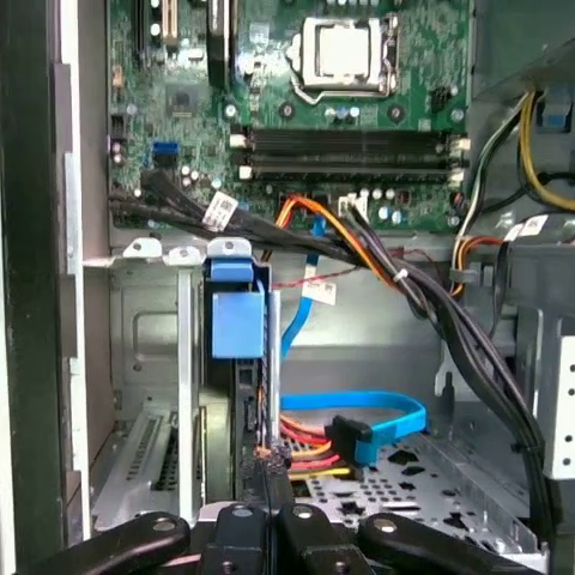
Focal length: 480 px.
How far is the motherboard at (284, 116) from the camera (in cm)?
32.5
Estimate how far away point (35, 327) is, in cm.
17.1
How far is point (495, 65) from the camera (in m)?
0.308
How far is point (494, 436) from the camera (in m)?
0.300
